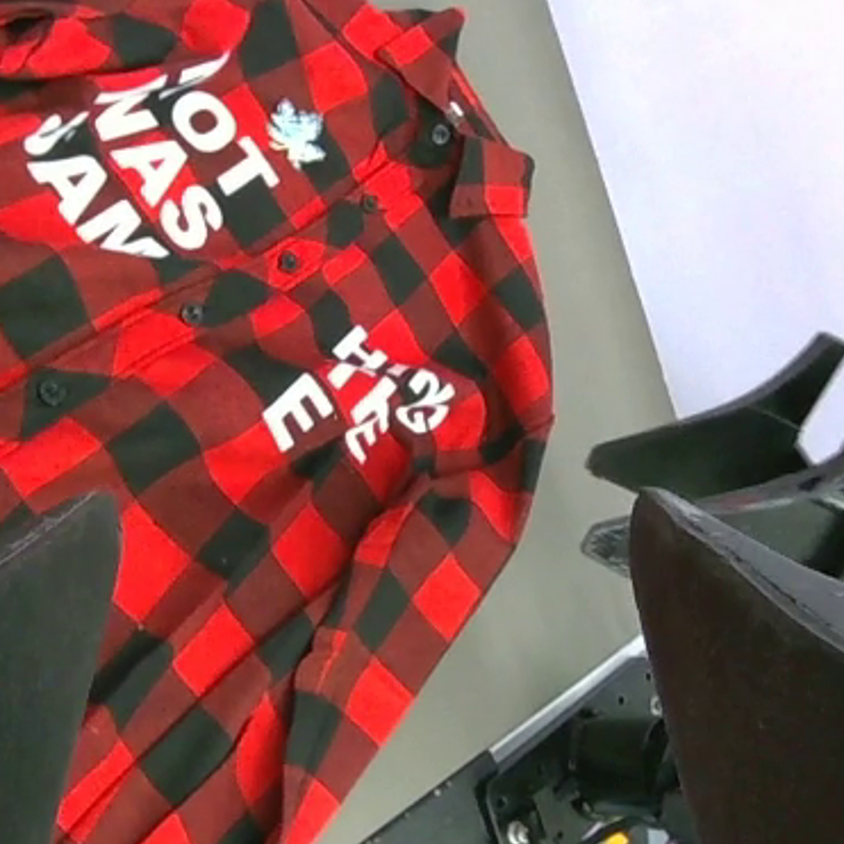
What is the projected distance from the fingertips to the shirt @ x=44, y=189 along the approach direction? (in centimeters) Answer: Estimated 26.1 cm.
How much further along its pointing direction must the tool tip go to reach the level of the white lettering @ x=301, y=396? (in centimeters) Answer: Still 21.5 cm.
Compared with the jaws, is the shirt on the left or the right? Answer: That's left.
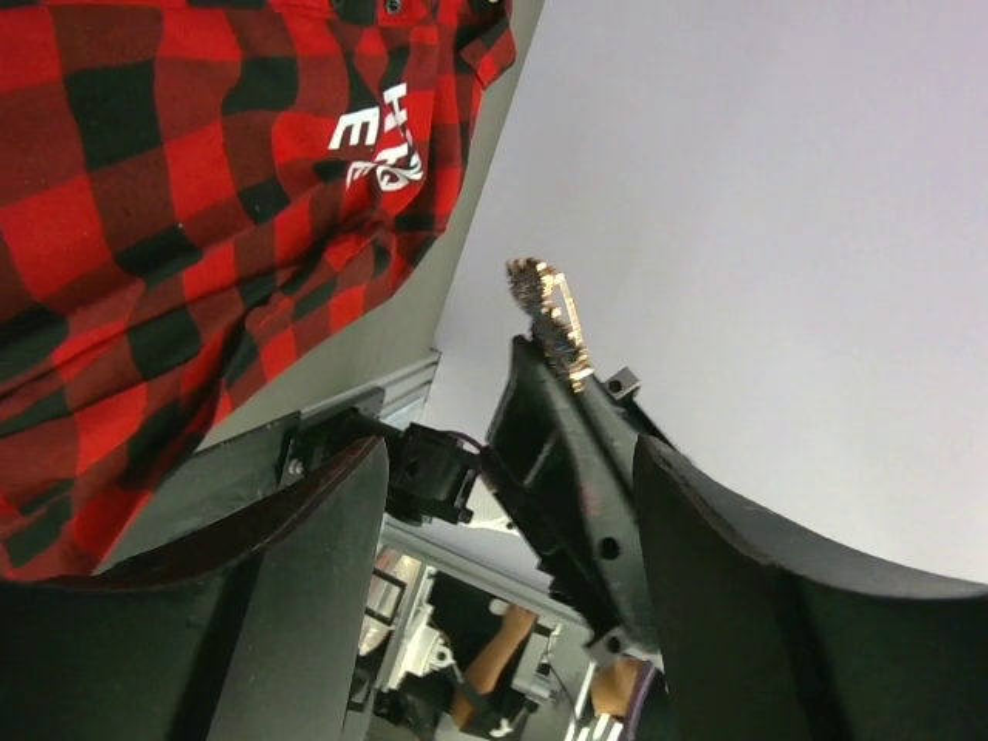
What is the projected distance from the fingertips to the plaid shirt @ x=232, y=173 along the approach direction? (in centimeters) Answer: Estimated 20.3 cm.
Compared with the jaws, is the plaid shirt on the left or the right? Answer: That's left.
